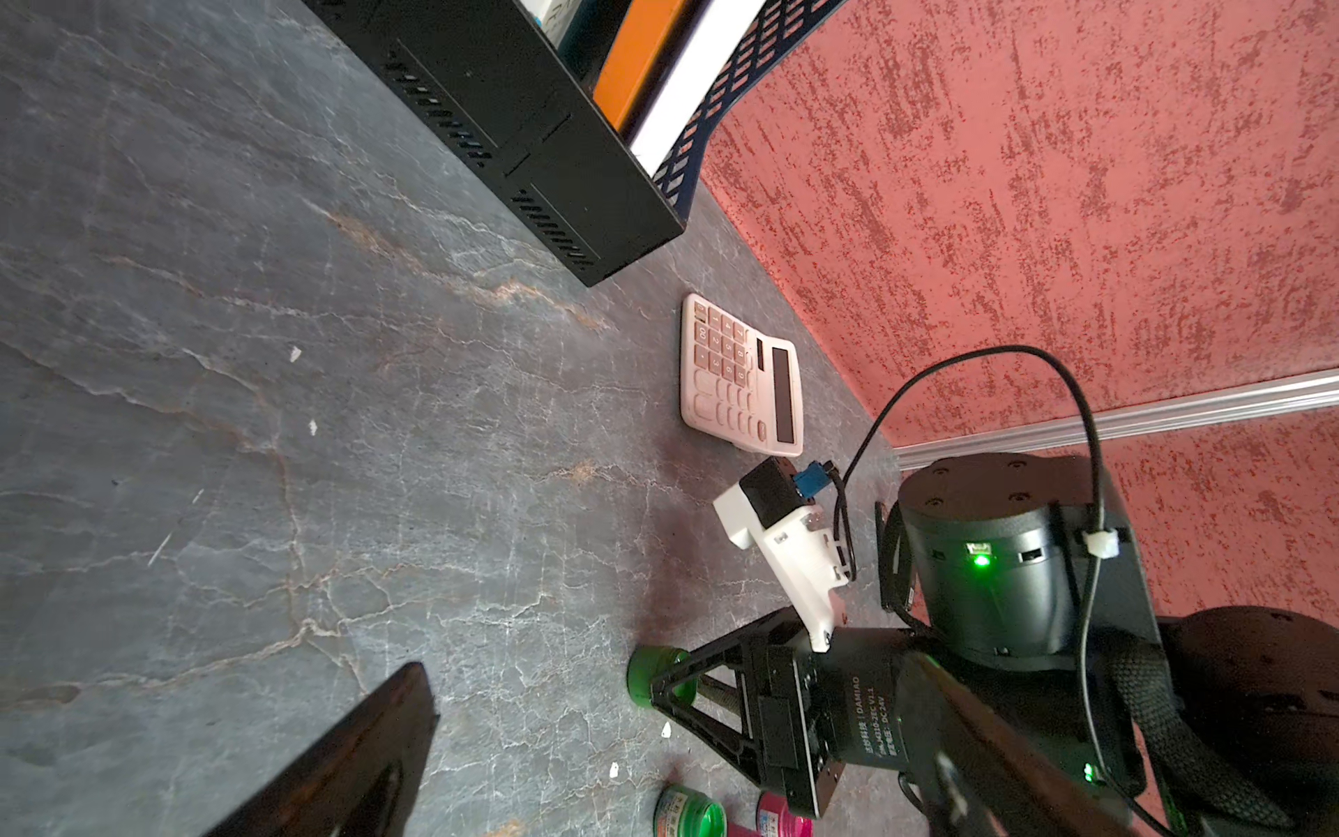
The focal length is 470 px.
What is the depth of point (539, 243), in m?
0.308
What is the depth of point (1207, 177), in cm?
45.4
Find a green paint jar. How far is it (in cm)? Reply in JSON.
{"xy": [681, 800], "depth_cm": 28.4}
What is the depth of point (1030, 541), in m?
0.165
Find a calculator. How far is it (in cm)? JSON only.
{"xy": [741, 402], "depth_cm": 42.9}
